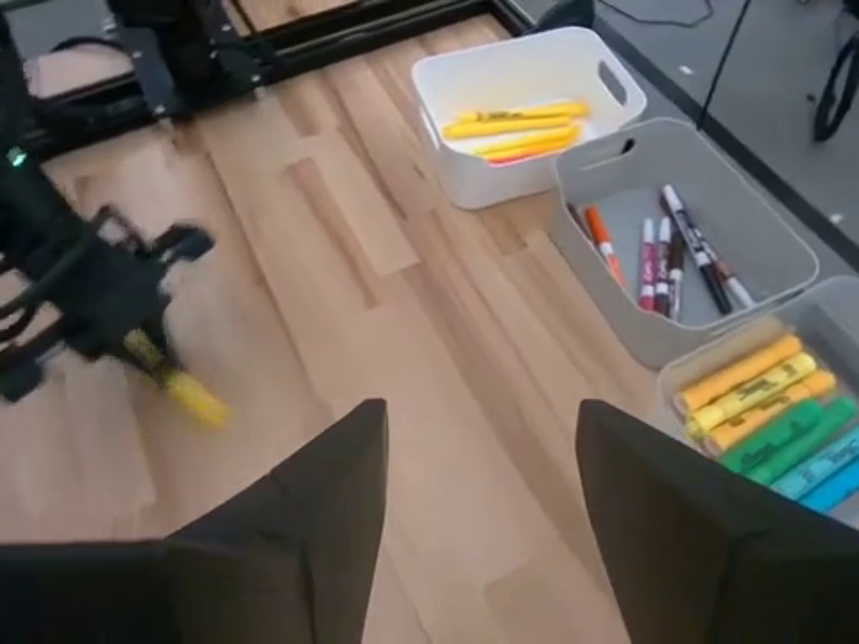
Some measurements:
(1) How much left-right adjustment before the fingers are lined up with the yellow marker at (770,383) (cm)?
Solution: 25.0 cm to the right
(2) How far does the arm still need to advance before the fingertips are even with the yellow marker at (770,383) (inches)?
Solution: ~12.2 in
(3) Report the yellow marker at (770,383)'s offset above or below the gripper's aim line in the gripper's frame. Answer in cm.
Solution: 14.4 cm down
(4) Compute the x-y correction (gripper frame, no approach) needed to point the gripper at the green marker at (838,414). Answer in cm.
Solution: 29.5 cm to the right; 16.0 cm down
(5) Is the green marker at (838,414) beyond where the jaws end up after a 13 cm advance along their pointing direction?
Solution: Yes
